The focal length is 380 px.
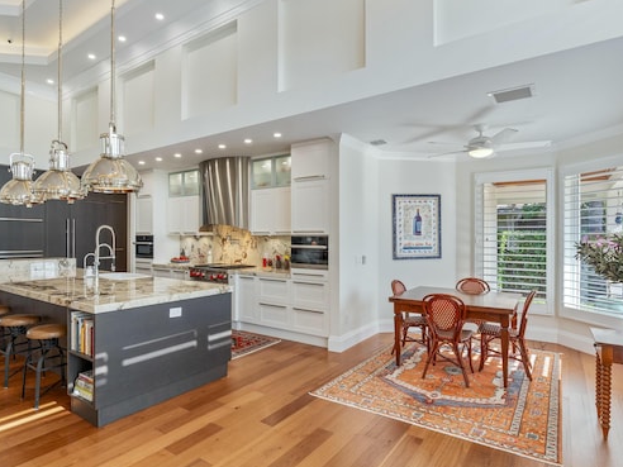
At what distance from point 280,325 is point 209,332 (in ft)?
6.22

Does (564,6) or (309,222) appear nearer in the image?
(564,6)

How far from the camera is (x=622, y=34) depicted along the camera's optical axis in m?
2.61

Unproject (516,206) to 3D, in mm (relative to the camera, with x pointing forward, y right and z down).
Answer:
(5675, 2955, -379)

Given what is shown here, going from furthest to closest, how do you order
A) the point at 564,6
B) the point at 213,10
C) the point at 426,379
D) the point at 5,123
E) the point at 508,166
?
the point at 5,123, the point at 508,166, the point at 213,10, the point at 426,379, the point at 564,6

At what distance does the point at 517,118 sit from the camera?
428 cm

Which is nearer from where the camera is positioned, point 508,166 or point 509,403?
point 509,403

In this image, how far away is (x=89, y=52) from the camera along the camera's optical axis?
18.8ft

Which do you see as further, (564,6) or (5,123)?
(5,123)

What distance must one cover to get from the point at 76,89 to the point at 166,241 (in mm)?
3294

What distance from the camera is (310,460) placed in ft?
7.94

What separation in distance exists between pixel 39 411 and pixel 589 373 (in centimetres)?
527

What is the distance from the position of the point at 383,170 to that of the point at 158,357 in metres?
4.25

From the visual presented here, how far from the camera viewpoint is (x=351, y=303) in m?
5.11

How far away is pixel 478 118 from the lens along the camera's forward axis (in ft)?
13.9

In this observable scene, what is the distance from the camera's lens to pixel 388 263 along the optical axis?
5955 millimetres

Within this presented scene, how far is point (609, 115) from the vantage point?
14.0 feet

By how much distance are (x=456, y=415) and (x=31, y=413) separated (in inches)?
136

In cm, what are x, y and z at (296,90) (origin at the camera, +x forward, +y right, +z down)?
(411, -17, -154)

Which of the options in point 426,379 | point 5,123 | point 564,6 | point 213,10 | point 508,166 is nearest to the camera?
point 564,6

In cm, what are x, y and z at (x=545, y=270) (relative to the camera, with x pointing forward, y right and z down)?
(542, 322, 52)

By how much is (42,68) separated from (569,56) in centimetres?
759

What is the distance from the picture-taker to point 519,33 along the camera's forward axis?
9.59 feet
